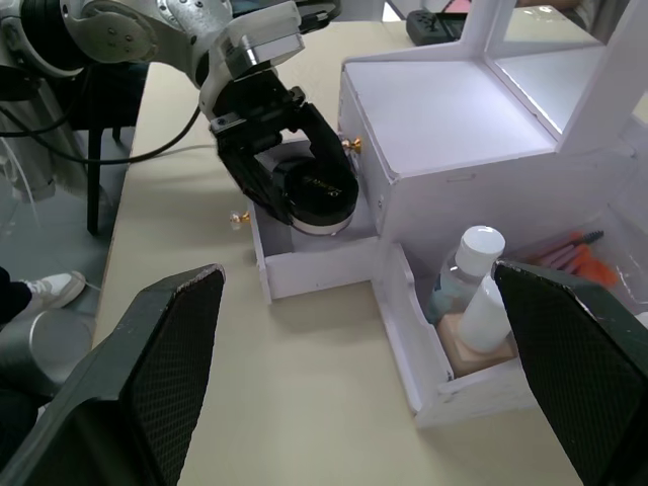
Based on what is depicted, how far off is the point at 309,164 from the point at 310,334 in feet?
0.424

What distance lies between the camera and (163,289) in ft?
0.252

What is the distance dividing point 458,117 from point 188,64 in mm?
207

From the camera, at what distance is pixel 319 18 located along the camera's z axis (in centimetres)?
26.5

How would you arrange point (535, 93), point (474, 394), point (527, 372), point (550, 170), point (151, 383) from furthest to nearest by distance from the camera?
point (535, 93) > point (550, 170) > point (474, 394) > point (527, 372) > point (151, 383)

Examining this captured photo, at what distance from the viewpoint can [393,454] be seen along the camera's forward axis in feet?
0.831

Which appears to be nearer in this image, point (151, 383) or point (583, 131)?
point (151, 383)

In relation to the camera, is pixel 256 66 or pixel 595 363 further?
pixel 256 66

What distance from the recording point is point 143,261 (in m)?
0.345

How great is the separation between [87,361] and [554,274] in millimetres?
89

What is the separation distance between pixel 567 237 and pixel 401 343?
6.32 inches

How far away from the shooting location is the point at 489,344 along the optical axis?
210mm

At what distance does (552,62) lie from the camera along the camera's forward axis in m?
0.355

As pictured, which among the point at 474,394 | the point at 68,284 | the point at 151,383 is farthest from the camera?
the point at 68,284

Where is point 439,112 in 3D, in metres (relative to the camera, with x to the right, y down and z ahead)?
(0.084, -0.093, 0.295)

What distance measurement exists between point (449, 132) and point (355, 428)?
0.690 ft

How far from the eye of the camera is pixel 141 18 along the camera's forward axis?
285 mm

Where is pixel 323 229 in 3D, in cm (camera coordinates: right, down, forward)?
(-0.2, -0.7, 28.8)

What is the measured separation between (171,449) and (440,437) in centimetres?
23.8

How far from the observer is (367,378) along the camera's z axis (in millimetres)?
285

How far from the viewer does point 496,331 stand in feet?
0.658

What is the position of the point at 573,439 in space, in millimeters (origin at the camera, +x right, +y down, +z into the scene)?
(45, 37, 72)

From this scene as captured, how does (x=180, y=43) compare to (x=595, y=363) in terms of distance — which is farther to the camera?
(x=180, y=43)
